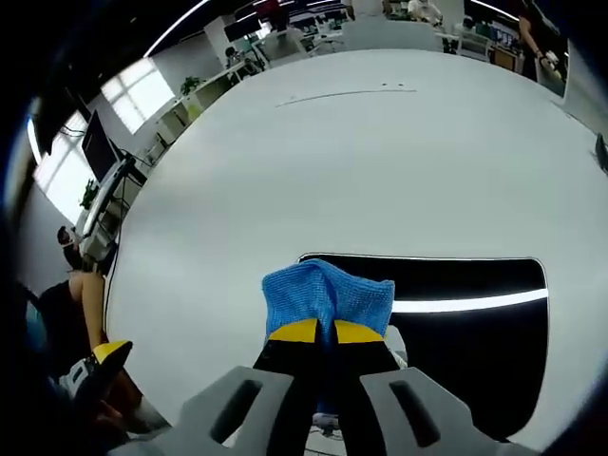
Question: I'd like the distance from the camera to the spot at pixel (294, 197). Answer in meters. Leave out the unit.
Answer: 0.212

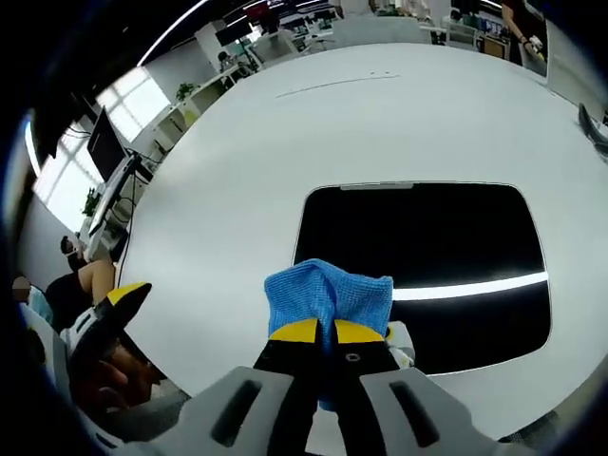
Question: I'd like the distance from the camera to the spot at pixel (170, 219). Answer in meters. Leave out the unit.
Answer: 0.294

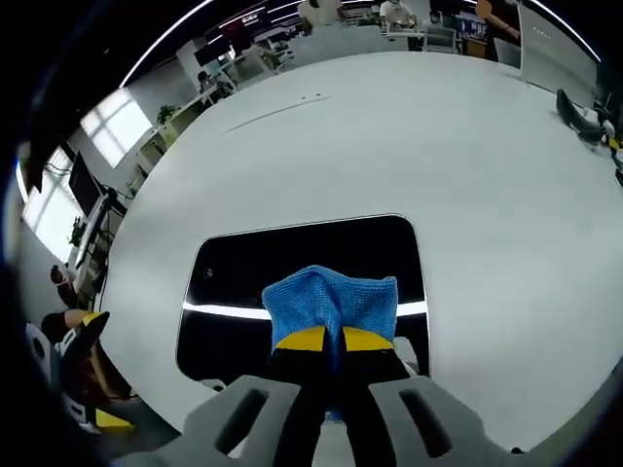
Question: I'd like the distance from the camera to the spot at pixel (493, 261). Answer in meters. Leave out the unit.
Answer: 0.123

